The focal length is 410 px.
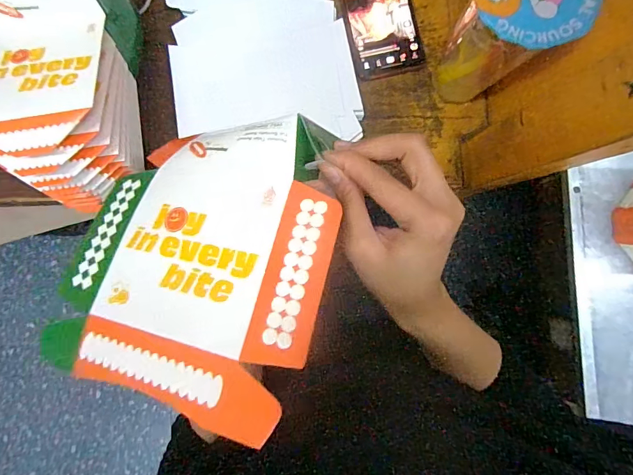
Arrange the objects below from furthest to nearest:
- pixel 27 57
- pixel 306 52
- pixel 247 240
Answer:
1. pixel 306 52
2. pixel 27 57
3. pixel 247 240

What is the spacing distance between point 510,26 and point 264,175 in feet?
0.682

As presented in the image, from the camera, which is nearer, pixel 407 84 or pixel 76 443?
pixel 407 84

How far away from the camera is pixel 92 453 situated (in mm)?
1244

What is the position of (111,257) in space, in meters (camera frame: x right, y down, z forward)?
(-0.137, 0.013, 0.271)

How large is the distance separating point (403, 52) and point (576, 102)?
22.7cm

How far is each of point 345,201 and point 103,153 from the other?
23.6 centimetres

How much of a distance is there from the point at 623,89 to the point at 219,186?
0.246 meters

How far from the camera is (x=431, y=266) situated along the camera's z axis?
0.901 feet

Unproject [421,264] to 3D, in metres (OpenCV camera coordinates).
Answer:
(0.066, 0.016, 0.267)

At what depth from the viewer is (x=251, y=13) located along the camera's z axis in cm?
45.5

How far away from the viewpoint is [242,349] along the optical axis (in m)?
0.227

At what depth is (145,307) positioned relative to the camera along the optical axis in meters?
0.250

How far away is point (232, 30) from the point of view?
1.490 feet

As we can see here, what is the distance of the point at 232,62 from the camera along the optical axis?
17.95 inches

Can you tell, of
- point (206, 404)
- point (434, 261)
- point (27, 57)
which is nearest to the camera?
point (206, 404)

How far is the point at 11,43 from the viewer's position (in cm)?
34.1

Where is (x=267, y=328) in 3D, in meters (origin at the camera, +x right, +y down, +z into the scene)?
(-0.027, 0.048, 0.226)

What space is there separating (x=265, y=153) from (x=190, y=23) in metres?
0.284

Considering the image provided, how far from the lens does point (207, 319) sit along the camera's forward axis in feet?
0.776

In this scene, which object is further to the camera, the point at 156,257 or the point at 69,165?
the point at 69,165

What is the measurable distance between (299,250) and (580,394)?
0.431 metres
